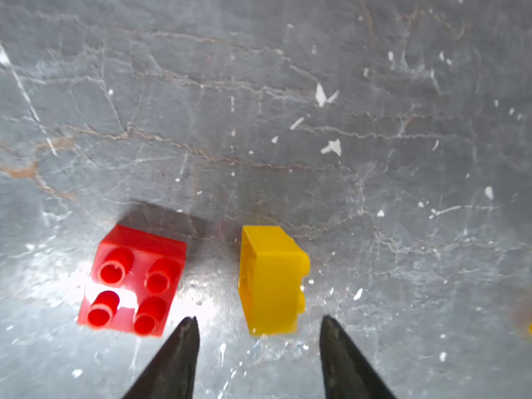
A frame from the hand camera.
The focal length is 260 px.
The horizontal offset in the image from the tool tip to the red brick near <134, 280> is 1.9 inches to the left.
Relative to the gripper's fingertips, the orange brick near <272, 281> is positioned 0.1 inches to the right, 0.6 inches up and 0.3 inches forward.
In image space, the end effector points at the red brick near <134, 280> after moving up.
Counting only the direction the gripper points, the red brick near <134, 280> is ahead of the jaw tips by 0.3 inches.
